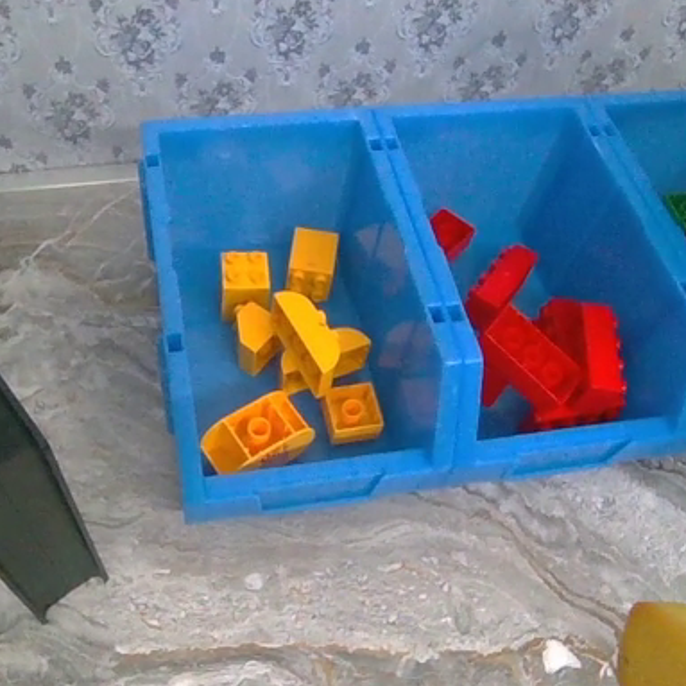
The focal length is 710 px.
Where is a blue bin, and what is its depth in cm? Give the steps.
Pixel: (228, 183)
Endpoints: (287, 114), (330, 503)
Apparent span = √((330 - 287)² + (503 - 114)²) = 391 px
True span ≈ 25.0 cm
Depth = focal length × true span / apparent span = 710 × 25.0 / 391 = 45.4 cm
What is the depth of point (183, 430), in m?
0.36
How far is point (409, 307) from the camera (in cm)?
40.4
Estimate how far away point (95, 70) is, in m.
0.53
